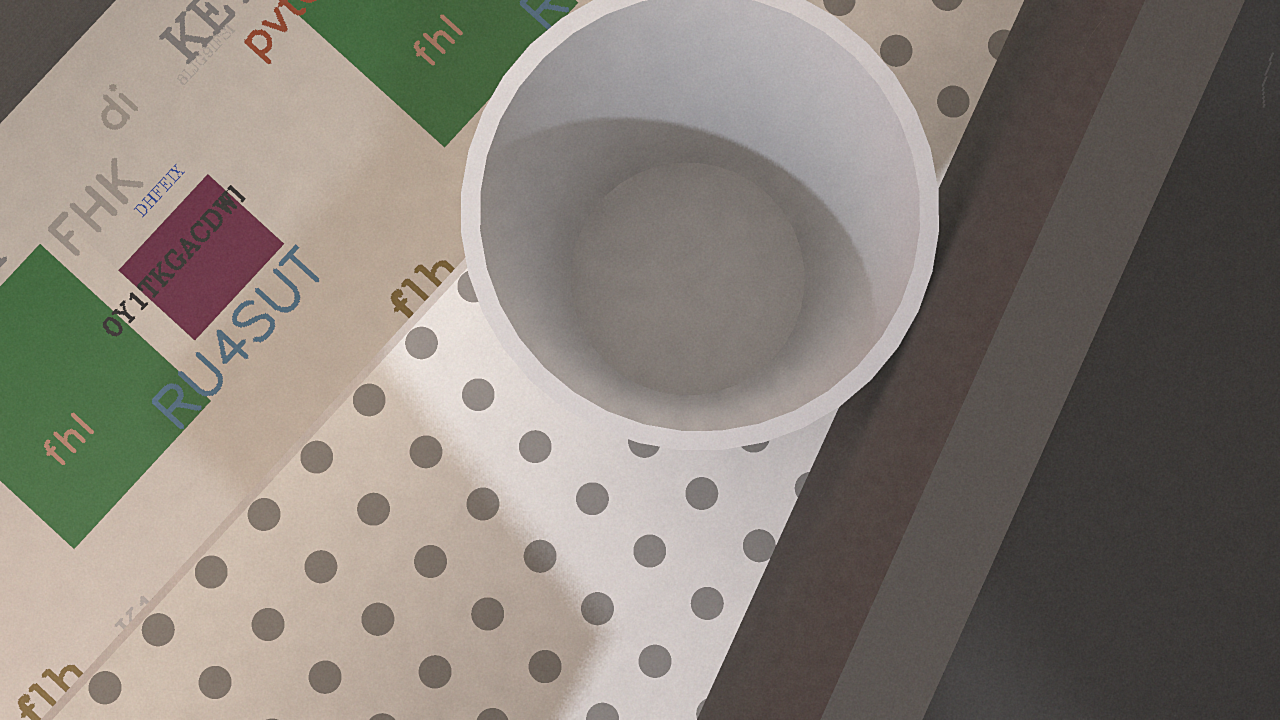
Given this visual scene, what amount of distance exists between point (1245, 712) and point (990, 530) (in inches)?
9.24

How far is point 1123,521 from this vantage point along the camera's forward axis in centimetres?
46.9

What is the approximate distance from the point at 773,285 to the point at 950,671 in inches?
3.30

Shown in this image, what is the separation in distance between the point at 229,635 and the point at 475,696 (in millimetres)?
50

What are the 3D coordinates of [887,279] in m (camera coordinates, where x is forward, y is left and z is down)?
(0.389, -0.041, -0.013)

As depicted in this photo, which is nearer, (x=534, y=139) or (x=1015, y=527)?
(x=534, y=139)

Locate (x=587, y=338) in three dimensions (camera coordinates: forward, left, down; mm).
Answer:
(471, 10, -4)

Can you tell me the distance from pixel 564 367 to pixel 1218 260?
0.151m

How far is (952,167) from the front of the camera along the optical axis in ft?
1.518

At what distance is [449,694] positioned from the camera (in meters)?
0.470

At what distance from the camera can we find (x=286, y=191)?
111.7cm

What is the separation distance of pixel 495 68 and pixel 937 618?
890 millimetres

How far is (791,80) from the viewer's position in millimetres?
404

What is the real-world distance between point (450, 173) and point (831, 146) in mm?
714

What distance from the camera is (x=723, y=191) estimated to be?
1.552 feet

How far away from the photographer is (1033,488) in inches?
18.50

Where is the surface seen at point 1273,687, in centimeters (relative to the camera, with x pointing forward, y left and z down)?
(46.7, -12.5, 6.4)

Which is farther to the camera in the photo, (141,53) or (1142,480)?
(141,53)

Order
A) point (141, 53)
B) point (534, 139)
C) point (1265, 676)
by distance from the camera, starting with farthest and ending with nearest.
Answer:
point (141, 53)
point (1265, 676)
point (534, 139)

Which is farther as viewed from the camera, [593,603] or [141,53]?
[141,53]

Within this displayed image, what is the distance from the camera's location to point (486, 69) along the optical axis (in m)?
1.121

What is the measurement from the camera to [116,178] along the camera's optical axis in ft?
3.667

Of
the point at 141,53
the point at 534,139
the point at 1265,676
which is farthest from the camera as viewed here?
the point at 141,53
